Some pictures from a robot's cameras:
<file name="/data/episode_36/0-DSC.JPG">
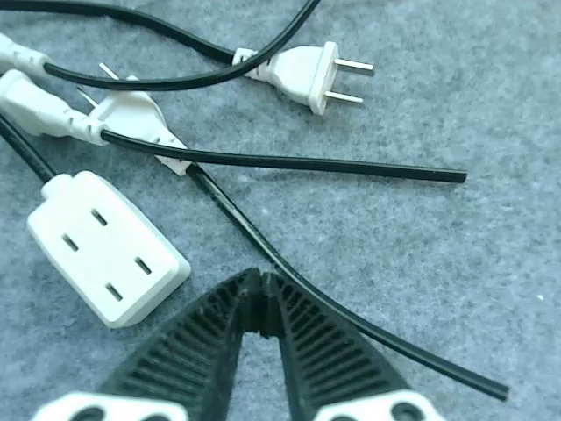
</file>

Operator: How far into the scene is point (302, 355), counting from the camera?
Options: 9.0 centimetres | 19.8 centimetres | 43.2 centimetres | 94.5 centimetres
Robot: 9.0 centimetres
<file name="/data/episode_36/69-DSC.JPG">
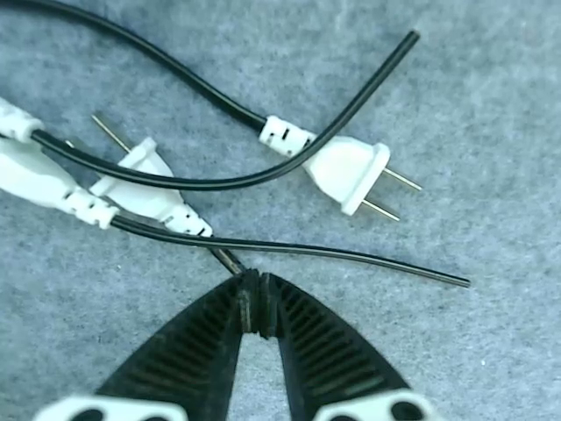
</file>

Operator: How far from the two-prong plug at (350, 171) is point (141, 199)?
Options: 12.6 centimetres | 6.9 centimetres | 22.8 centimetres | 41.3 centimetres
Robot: 6.9 centimetres
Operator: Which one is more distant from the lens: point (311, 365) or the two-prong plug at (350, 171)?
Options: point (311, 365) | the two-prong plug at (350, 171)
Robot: the two-prong plug at (350, 171)
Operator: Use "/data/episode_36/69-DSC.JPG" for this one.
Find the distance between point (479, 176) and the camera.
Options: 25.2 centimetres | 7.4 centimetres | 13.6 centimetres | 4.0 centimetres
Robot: 13.6 centimetres
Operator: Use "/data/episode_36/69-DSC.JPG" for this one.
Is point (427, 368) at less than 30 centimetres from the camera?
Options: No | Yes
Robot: Yes
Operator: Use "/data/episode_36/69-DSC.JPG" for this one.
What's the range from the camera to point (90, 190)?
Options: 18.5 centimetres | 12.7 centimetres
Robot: 12.7 centimetres
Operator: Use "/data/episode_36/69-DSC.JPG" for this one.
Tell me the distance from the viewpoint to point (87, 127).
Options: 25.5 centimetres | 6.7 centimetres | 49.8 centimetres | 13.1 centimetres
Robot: 13.1 centimetres
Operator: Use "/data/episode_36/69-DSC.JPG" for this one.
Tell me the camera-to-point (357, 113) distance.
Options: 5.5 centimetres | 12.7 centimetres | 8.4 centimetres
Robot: 12.7 centimetres
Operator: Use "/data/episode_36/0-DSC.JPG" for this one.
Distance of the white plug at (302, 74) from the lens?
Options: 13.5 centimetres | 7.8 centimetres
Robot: 13.5 centimetres
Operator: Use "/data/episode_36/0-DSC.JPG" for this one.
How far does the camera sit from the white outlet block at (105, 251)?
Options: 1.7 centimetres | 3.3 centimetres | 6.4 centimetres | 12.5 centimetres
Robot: 12.5 centimetres
